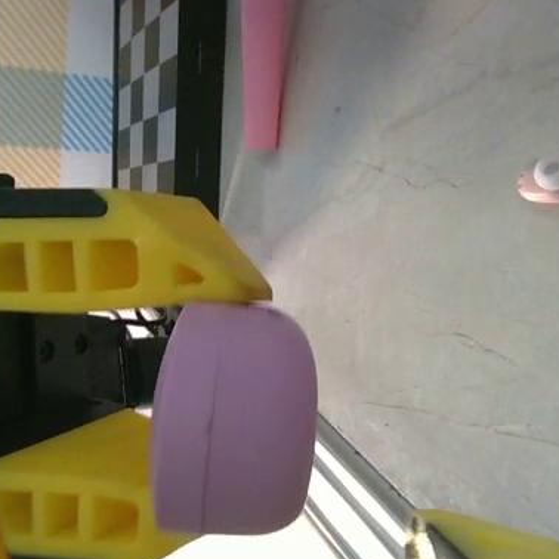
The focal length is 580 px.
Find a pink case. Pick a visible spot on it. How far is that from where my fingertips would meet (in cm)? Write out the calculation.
Where the fingertips would meet: pixel (203, 540), depth ≈ 9.3 cm
Pink case: pixel (235, 392), depth ≈ 9.8 cm
Ahead = object depth - fingertip depth = 9.8 - 9.3 = 0.5 cm
Right of the fingertips ≈ 0.6 cm
Down from the fingertips ≈ -2.3 cm
Total distance = √(ahead² + right² + down²) = √(0.5² + 0.6² + (-2.3)²) = 2.4 cm
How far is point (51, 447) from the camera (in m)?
0.143
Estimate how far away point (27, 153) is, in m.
0.691
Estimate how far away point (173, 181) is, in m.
0.465
